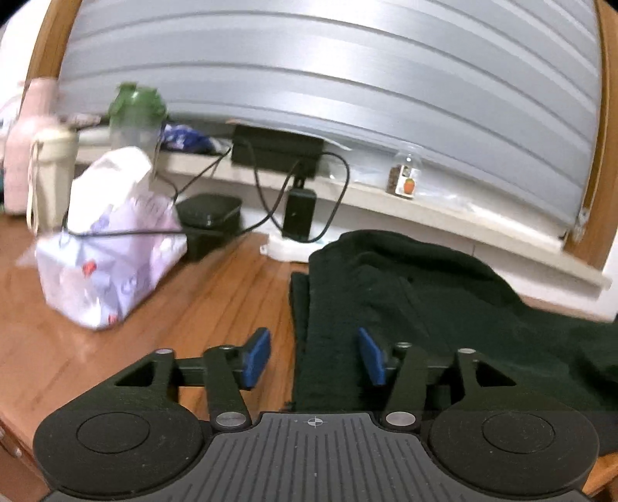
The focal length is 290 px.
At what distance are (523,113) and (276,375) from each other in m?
0.615

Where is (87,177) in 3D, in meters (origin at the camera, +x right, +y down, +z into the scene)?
(-0.204, -0.075, 0.194)

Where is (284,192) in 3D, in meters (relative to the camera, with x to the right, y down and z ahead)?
(-0.044, -0.102, 0.429)

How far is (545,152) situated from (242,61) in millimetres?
622

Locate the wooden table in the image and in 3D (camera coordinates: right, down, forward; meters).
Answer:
[193,301], at (-0.116, 0.039, 0.263)

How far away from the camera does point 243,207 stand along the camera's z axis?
1.504ft

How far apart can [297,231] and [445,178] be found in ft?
0.998

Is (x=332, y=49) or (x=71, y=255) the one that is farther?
(x=332, y=49)

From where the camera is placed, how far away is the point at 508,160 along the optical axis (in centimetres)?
45.1

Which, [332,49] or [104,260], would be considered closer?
[104,260]

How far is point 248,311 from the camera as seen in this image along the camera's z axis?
0.271 meters

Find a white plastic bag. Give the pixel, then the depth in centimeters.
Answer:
(112,247), 19.7 centimeters

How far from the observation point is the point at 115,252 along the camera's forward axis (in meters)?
0.200

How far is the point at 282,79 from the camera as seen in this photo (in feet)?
1.390

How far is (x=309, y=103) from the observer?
17.29 inches

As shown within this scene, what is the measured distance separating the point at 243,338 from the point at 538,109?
0.657 m

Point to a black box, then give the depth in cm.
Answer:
(276, 149), 37.4 cm

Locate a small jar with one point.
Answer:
(406, 180)

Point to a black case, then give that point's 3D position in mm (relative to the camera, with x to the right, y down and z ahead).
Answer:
[211,220], at (-125, -49, 335)

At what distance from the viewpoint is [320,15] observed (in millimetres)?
367

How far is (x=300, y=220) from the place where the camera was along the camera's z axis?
15.11 inches

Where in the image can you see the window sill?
(443,212)

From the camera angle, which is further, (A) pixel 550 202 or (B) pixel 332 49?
(A) pixel 550 202
